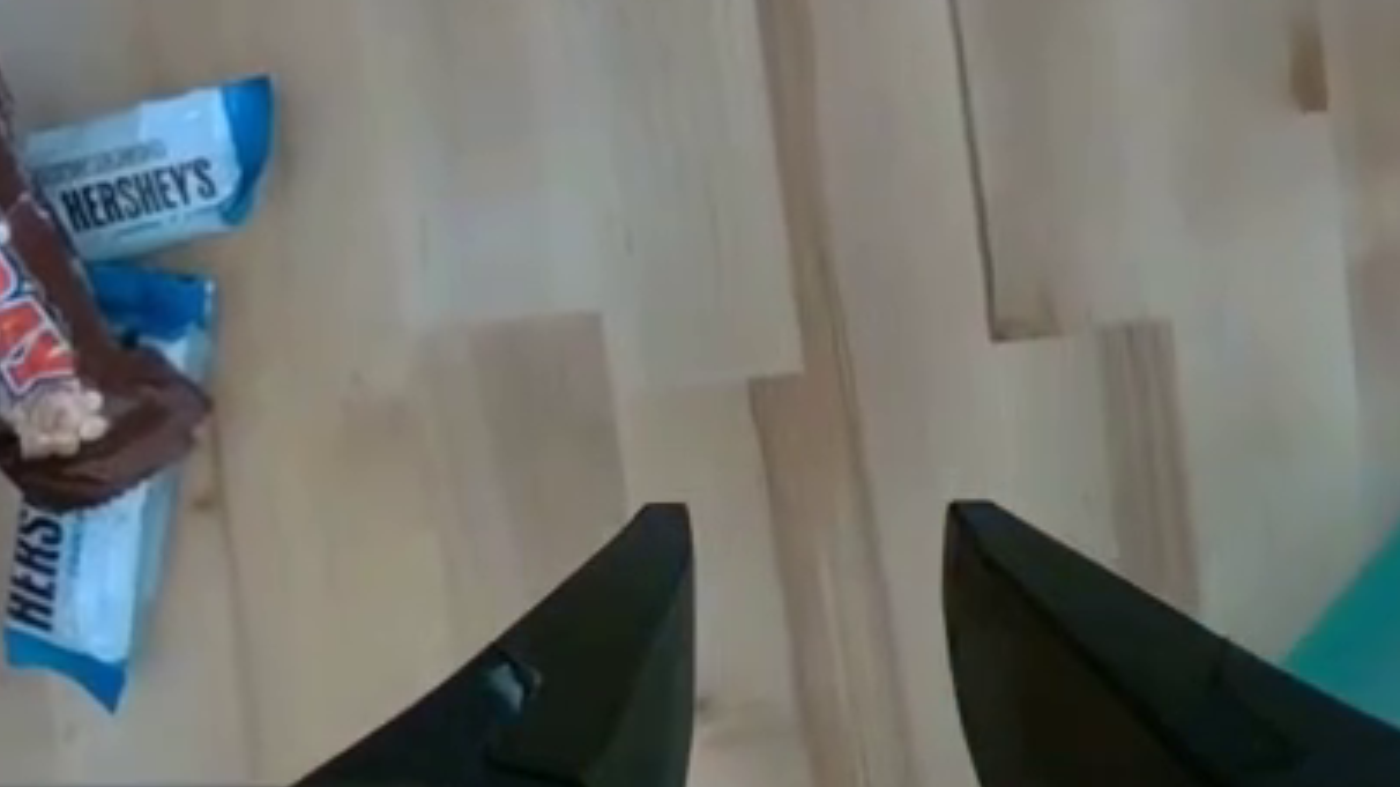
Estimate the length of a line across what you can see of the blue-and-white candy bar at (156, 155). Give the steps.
Physical span ≈ 2.8 cm
Opposite edges: (143, 107), (180, 240)
Span in pixels = √((180 - 143)² + (240 - 107)²) = 138 px
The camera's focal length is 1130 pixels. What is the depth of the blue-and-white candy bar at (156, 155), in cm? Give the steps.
Depth = focal length × physical span / span in pixels = 1130 × 2.8 / 138 = 22.9 cm
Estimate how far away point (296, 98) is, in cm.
24.6
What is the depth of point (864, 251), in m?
0.257
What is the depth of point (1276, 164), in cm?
26.4
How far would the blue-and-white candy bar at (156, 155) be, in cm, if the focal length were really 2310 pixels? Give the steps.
Depth = focal length × physical span / span in pixels = 2310 × 2.8 / 138 = 46.9 cm
